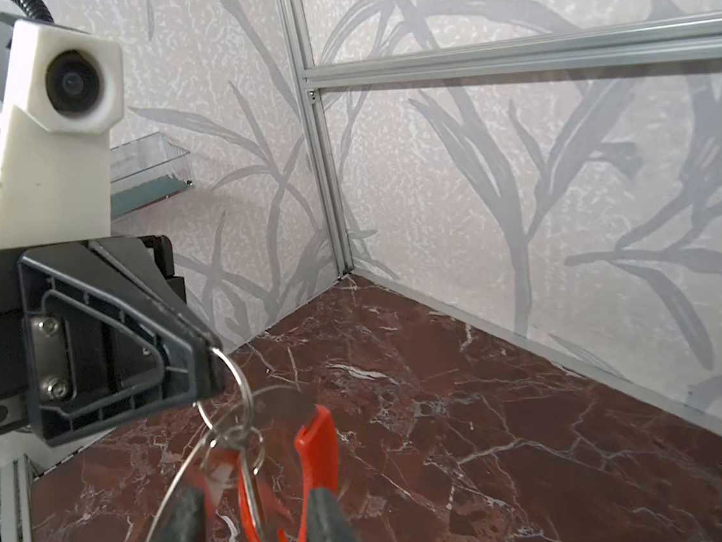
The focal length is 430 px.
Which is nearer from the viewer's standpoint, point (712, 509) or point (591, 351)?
point (712, 509)

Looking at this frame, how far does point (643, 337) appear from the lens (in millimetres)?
641

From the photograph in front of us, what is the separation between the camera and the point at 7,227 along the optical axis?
0.448 feet

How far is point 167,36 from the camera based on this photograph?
643mm

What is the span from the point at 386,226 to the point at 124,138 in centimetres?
50.6

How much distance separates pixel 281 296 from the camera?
0.948m

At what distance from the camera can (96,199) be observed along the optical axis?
160 mm

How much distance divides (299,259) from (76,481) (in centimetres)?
57.2

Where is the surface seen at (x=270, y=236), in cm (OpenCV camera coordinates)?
(-19.2, -6.6, 88.7)

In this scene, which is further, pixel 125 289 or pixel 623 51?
pixel 623 51

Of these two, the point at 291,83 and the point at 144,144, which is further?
the point at 291,83

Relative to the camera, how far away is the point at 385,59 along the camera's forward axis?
0.688m

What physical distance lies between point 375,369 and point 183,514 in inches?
25.73

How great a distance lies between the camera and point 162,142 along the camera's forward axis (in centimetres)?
63.7

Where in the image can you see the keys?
(215, 470)

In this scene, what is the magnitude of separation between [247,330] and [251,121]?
40.4cm

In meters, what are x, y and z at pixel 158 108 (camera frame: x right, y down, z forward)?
(-0.337, -0.255, 0.662)

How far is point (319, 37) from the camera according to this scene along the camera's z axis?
777 millimetres
